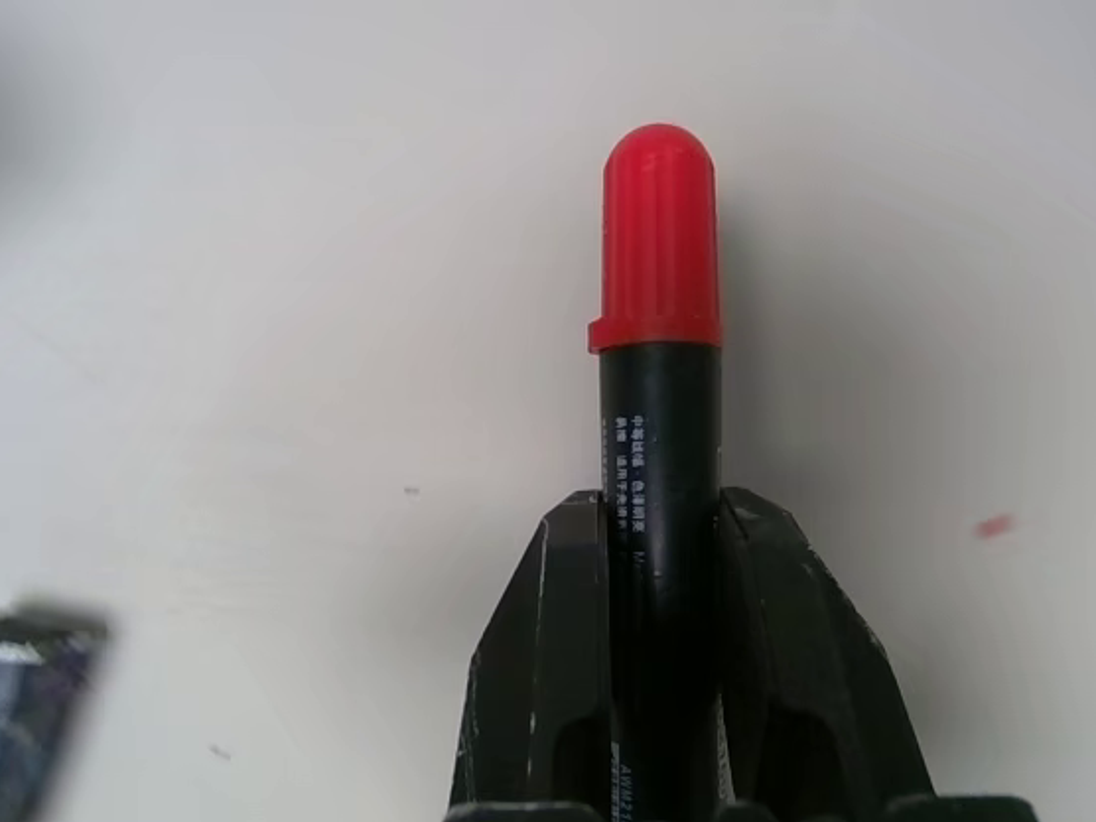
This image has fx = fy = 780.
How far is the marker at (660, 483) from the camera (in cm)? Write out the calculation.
Real size ≈ 1.7 cm
Opposite edges: (604, 483), (718, 483)
Size in the image = 718 - 604 = 114 px
Depth = focal length · real size / size in the image = 780 · 1.7 / 114 = 11.6 cm
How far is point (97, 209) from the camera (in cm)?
14.8
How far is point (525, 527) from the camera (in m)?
0.159
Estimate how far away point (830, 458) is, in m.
0.165
